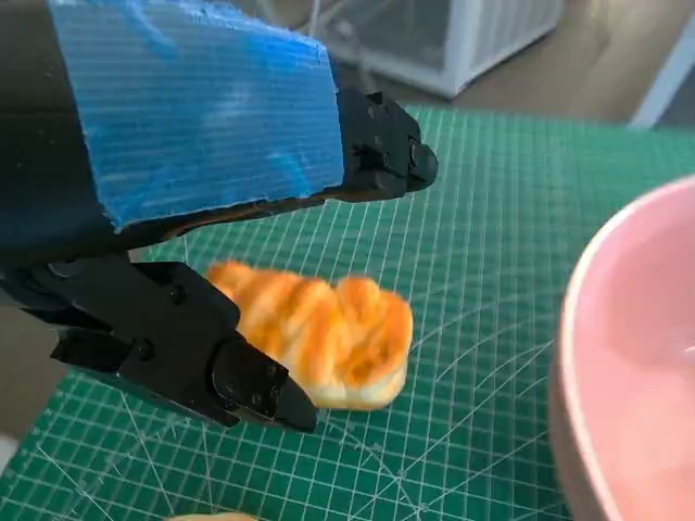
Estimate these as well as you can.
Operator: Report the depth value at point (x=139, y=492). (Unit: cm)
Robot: 19 cm
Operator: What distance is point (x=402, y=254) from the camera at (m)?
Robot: 0.26 m
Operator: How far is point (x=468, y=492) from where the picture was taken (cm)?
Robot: 19 cm
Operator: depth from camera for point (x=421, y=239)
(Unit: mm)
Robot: 271 mm
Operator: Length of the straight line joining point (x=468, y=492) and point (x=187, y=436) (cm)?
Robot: 13 cm
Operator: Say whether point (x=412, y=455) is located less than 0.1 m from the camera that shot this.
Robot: No
